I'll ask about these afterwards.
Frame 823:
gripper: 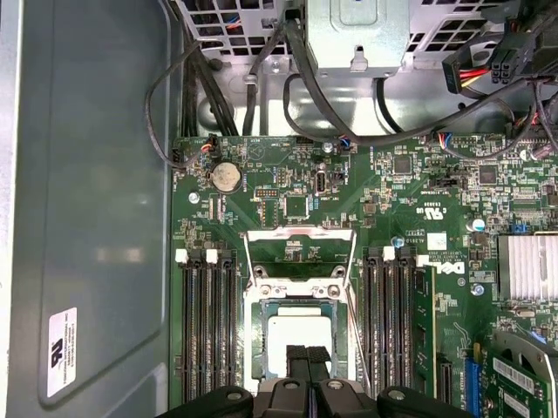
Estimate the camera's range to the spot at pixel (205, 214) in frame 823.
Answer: approximately 9.6 inches
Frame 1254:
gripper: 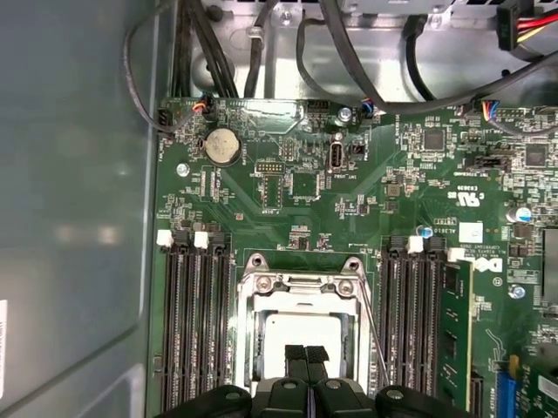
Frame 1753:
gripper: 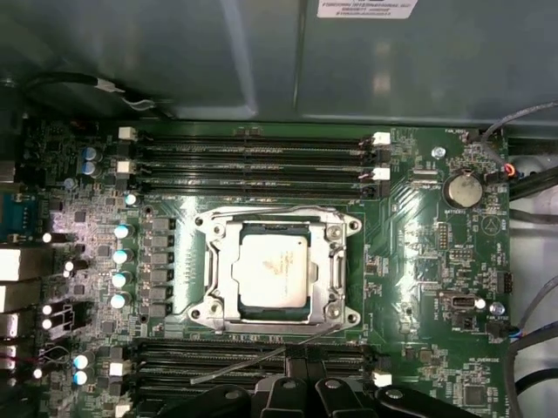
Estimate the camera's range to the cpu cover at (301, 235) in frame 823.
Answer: approximately 9.4 inches
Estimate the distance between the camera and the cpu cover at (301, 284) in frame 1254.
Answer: approximately 7.6 inches
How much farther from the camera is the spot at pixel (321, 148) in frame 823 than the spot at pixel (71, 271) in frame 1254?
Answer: 4.3 inches
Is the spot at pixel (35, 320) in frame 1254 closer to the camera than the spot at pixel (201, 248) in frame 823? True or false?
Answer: true
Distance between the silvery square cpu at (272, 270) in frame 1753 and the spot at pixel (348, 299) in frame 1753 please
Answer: approximately 2.0 inches
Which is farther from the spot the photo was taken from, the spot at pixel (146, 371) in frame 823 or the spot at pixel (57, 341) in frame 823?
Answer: the spot at pixel (146, 371) in frame 823
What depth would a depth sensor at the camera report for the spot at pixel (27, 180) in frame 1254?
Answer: approximately 4.3 inches
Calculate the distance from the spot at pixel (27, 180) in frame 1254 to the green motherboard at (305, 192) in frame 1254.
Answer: approximately 5.3 inches
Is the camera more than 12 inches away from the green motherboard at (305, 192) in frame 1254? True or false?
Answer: false
